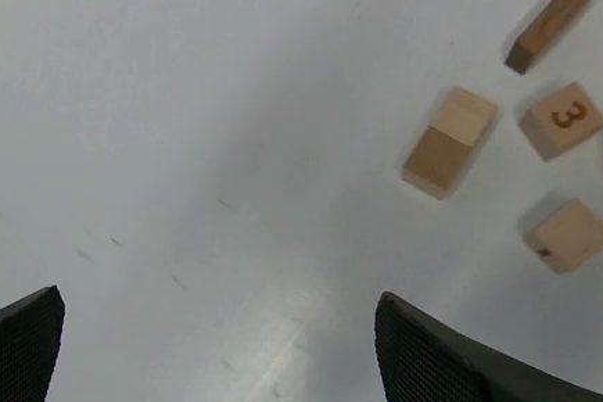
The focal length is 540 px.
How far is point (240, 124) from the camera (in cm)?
39.2
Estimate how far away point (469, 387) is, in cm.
8.7
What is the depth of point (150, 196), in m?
0.40
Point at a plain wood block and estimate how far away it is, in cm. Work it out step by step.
Location: (573, 236)
Edges: (542, 259), (597, 215)
Size in the image = √((597 − 542)² + (259 − 215)²) = 70 px
Real size ≈ 3.7 cm
Depth = focal length × real size / size in the image = 540 × 3.7 / 70 = 28.5 cm
